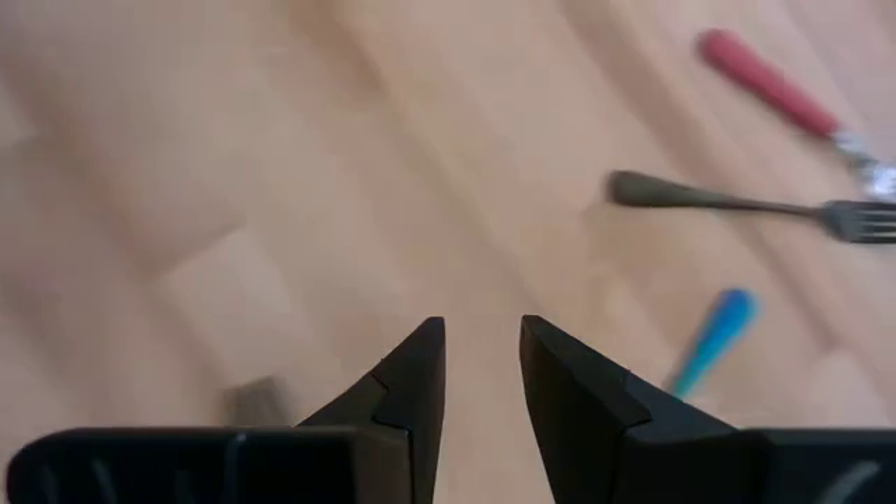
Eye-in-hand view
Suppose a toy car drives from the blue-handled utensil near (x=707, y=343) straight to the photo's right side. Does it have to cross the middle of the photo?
No.
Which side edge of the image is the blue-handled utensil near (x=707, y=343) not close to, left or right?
Left.
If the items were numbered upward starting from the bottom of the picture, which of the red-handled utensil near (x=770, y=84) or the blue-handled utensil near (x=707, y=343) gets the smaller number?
The blue-handled utensil.
